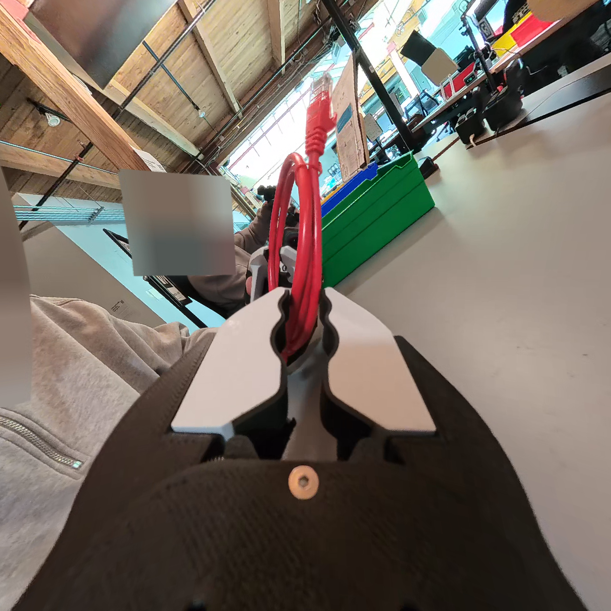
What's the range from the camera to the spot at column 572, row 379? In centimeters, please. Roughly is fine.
13 centimeters.

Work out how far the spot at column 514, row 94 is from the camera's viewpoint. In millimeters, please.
512 millimeters.

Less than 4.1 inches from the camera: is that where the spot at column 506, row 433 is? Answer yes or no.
No.

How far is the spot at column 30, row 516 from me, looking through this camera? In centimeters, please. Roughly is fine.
19 centimeters.

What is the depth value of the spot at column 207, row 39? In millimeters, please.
3210 millimeters.

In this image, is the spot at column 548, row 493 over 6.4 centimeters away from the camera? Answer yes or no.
Yes.

